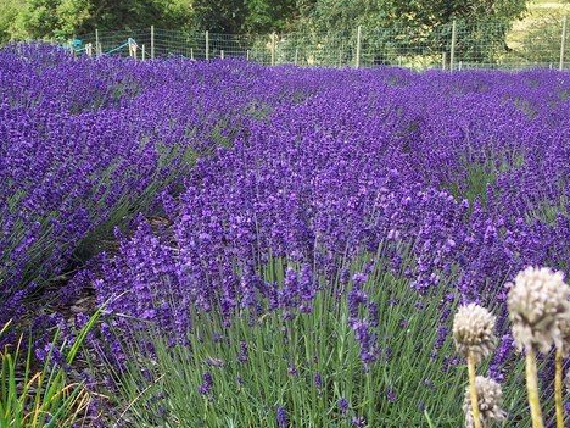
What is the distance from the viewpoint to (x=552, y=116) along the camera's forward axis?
5.96 meters

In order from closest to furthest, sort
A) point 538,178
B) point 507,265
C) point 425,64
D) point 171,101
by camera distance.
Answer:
1. point 507,265
2. point 538,178
3. point 171,101
4. point 425,64

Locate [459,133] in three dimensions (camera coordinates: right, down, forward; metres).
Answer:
(1.11, -0.51, 4.97)

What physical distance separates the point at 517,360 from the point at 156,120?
327 centimetres

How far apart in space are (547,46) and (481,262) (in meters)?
17.2

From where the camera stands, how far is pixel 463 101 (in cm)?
664

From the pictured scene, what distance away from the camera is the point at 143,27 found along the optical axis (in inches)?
933

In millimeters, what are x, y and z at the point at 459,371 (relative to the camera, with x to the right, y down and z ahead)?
(418, 376, 1884)

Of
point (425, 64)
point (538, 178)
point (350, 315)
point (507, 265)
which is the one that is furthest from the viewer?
point (425, 64)

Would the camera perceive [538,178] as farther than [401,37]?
No

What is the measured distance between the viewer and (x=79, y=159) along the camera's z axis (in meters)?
3.66

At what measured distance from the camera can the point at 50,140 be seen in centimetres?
375

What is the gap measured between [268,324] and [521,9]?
2289 centimetres

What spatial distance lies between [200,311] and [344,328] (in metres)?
0.41

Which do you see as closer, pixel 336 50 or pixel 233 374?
pixel 233 374

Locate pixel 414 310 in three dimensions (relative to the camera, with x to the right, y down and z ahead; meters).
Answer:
(0.37, 0.27, 2.23)

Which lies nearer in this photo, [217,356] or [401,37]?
[217,356]

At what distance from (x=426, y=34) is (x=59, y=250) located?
55.7 ft

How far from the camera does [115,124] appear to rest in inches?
168

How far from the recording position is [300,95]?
727 cm

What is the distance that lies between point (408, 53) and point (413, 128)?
1215 centimetres

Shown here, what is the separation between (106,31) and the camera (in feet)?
71.2

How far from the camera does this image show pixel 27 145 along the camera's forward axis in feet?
10.6
